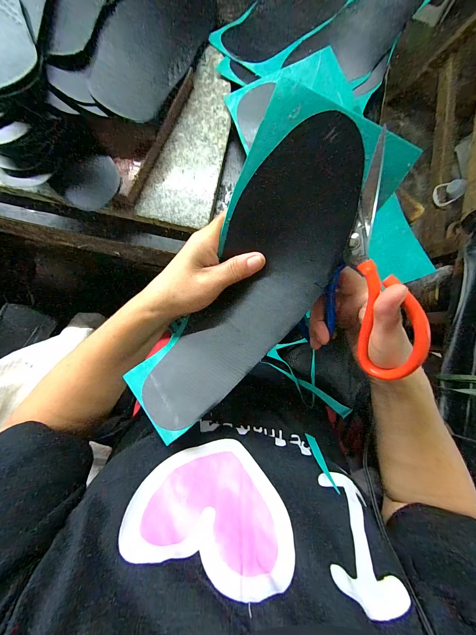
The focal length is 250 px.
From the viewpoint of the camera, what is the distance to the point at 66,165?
0.895 feet

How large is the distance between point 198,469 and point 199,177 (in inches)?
12.56

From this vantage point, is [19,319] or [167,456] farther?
[19,319]

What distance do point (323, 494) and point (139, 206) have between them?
35.4 cm

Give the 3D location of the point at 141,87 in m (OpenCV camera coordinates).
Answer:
(-0.105, -0.251, 0.273)

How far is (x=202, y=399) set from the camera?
0.223 m

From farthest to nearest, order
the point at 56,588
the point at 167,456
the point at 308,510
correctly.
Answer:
the point at 167,456, the point at 308,510, the point at 56,588

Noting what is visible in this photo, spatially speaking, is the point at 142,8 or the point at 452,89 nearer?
the point at 142,8

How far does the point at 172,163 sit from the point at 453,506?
49.3 centimetres

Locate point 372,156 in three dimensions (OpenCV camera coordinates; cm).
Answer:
(9.3, -11.2, 17.3)

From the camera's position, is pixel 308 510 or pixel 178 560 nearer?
pixel 178 560

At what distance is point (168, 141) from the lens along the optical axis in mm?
312

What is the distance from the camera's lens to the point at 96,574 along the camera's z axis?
14.5cm

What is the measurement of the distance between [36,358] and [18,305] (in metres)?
0.099

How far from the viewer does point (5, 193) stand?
12.12 inches

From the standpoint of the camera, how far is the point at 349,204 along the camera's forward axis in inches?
7.49

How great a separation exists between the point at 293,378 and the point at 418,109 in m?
1.424

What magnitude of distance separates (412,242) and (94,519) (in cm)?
40.8

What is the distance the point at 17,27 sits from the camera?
0.708 ft

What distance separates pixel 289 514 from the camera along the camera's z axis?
18.9 cm

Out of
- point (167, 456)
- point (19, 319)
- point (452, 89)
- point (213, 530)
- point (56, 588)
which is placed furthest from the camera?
point (452, 89)

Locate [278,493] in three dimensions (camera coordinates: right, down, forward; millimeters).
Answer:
(33, 143, 203)

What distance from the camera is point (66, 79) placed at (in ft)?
0.789
